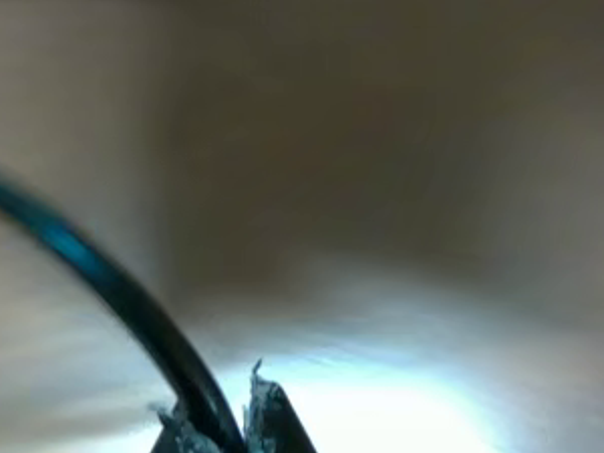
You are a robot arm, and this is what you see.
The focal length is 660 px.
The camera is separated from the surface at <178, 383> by 0.128 meters.
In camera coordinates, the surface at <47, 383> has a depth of 0.133 meters.
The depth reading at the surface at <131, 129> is 0.126 meters.
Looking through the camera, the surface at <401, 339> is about 0.132 meters away.
